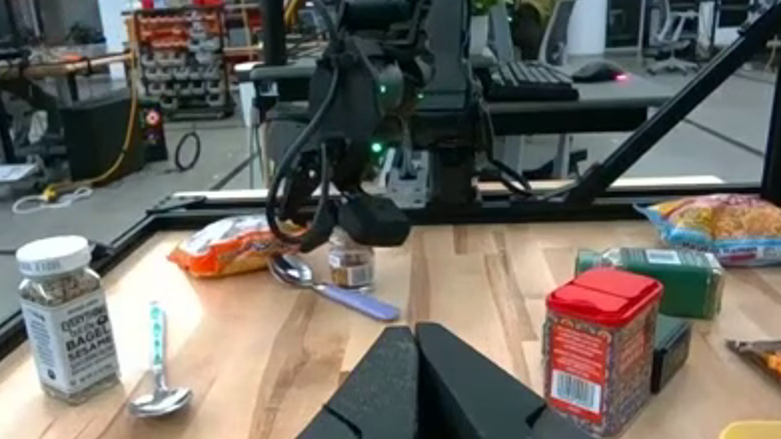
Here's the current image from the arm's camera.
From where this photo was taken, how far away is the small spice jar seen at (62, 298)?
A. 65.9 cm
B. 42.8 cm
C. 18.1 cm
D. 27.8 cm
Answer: B
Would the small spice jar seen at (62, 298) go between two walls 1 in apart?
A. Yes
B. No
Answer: B
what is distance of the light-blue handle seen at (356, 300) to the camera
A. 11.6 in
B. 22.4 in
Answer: B
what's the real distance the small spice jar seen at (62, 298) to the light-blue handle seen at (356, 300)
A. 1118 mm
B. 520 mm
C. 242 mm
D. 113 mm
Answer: C
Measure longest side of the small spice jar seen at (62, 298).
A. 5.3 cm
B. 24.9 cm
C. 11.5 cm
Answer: C
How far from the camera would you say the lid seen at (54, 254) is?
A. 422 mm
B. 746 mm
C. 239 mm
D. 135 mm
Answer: A
